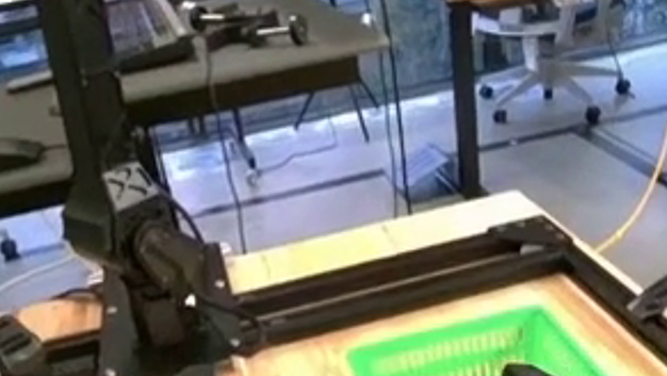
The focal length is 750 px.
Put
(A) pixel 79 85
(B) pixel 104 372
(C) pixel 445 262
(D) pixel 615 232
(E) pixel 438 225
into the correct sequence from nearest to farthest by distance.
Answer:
(A) pixel 79 85 → (B) pixel 104 372 → (C) pixel 445 262 → (E) pixel 438 225 → (D) pixel 615 232

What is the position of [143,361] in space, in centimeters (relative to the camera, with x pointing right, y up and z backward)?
(-16.4, -14.8, -61.9)

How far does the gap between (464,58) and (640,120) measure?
3.600ft

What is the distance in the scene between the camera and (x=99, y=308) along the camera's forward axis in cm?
73.9

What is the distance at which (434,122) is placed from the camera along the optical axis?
11.482ft

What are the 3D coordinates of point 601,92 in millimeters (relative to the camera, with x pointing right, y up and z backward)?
(1243, 433, -3571)

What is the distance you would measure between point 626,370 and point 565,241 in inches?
6.88

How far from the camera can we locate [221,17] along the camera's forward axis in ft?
3.877

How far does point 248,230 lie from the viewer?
2800mm

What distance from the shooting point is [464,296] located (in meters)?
0.676

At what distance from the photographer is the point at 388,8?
3.481m

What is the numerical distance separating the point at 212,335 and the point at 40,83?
90.7 cm

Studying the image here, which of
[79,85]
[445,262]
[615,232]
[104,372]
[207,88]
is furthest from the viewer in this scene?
[615,232]

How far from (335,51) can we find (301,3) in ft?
0.951

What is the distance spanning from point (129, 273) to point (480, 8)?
6.452ft

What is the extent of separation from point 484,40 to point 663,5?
2.798 ft

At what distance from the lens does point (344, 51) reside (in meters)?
1.023

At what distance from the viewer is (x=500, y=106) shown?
3521 millimetres

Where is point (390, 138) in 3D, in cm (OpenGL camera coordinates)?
(25.5, 21.5, -341.8)

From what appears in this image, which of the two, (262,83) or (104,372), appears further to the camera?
(262,83)

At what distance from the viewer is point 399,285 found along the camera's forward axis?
27.29 inches

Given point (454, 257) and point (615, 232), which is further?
point (615, 232)

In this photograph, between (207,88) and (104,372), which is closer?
(104,372)
